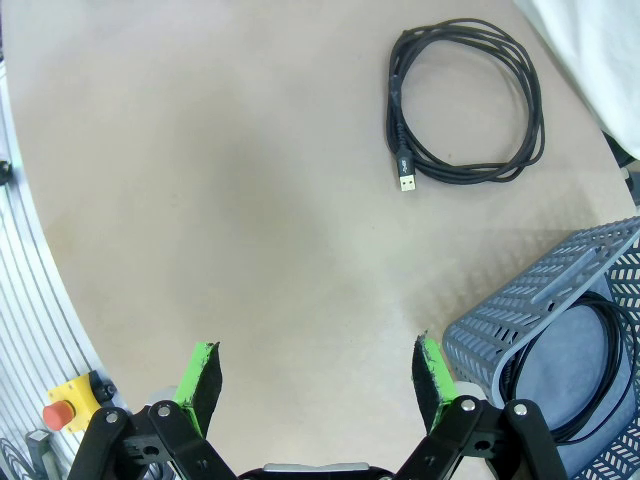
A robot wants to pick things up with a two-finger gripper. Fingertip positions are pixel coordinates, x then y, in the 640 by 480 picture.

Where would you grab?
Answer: [[372, 104], [411, 102]]

